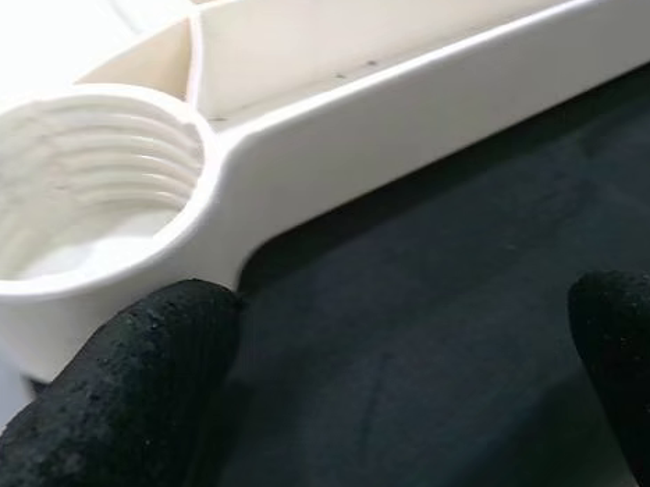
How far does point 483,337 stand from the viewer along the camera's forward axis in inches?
5.02

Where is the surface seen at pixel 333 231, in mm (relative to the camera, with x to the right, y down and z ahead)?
(2, -3, 147)

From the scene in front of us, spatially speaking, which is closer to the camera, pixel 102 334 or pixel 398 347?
pixel 102 334

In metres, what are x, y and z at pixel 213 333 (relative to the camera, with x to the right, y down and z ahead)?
(-0.018, 0.014, 0.092)

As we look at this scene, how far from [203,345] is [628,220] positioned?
0.416 feet

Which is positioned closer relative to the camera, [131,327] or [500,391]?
[131,327]

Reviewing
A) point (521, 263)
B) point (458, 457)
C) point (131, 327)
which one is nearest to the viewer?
point (131, 327)

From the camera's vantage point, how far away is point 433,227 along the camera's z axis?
5.90 inches

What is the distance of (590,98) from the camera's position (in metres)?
0.195

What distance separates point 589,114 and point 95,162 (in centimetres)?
15.6

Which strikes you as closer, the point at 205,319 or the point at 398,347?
the point at 205,319

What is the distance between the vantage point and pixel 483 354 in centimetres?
12.4

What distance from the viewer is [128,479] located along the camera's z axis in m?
0.064

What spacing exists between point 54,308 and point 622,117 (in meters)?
0.181

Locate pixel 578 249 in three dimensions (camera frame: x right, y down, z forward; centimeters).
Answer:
(6.7, 0.2, 14.5)

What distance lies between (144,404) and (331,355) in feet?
0.201

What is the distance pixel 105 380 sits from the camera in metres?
0.064

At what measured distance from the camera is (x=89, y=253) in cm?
12.8

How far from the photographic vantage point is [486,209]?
0.512 ft

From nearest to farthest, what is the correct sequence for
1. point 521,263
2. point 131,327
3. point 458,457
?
1. point 131,327
2. point 458,457
3. point 521,263

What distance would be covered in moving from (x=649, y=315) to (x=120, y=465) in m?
0.069

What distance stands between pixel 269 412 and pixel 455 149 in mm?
99

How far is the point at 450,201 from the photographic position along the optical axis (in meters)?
0.157
